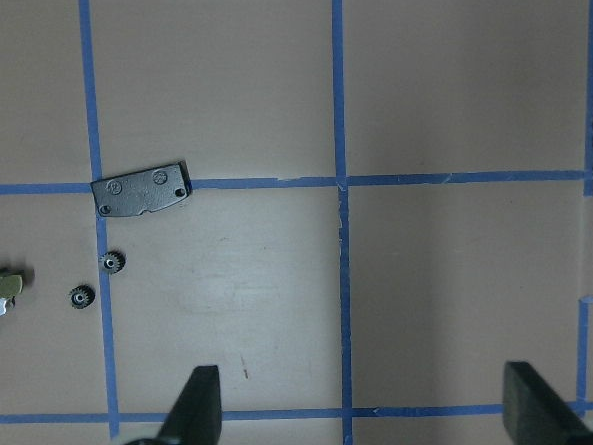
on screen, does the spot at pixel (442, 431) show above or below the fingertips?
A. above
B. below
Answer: B
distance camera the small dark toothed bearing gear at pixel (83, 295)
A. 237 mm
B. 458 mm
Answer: B
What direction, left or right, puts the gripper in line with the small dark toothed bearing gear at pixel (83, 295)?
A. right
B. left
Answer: B
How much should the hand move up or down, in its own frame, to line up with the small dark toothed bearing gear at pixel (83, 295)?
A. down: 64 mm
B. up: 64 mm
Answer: A
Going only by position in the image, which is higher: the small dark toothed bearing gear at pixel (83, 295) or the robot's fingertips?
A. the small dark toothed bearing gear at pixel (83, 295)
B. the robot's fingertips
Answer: A
